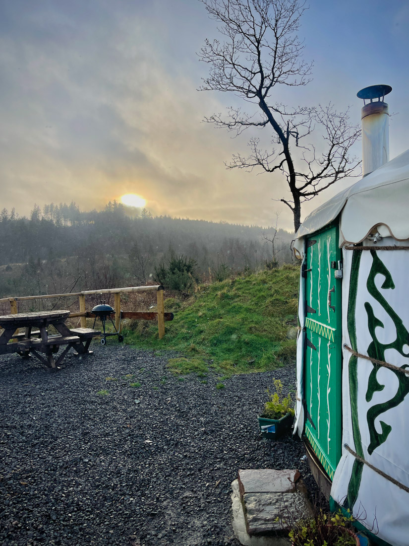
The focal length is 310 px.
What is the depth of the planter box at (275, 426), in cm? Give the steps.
Endpoints: (258, 421), (293, 421)
Physical size ~ 37.2 cm
Size in the image = 293 - 258 = 35 px
Distance = focal length * physical size / size in the image = 310 * 37.2 / 35 = 329.5 cm
